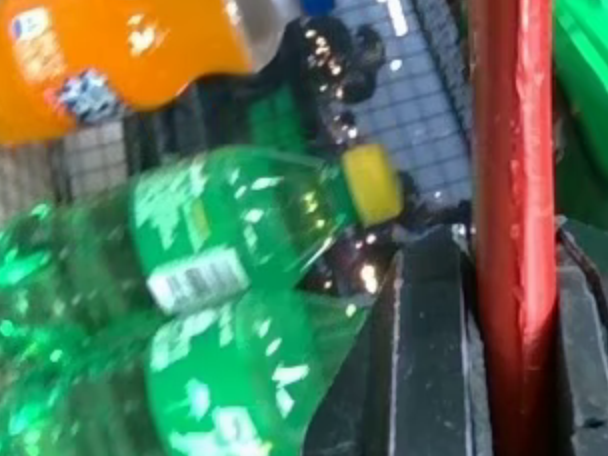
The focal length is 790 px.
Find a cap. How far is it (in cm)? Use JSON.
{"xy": [373, 177], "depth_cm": 30.0}
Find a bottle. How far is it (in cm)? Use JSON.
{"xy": [65, 55], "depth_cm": 31.3}
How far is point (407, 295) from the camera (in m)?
0.08
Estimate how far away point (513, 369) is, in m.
0.07
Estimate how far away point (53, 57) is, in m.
0.31
